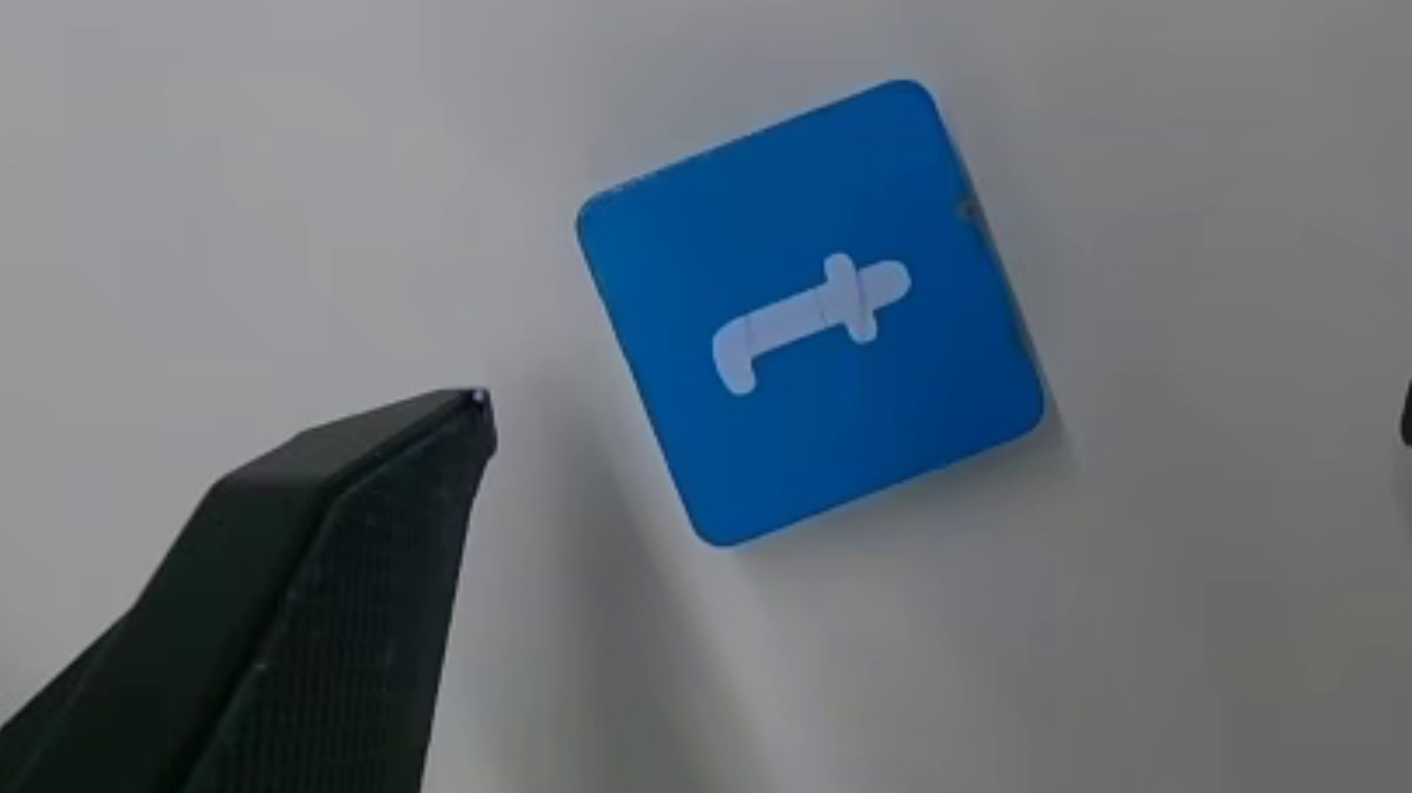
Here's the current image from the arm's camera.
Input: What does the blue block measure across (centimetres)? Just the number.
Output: 3.2
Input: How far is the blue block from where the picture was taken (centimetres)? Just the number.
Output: 11.6
